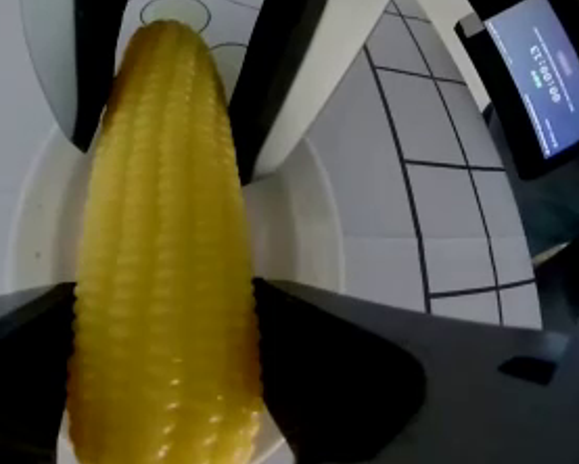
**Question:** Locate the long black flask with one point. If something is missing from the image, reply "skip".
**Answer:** skip

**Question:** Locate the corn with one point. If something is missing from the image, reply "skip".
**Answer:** (161,274)

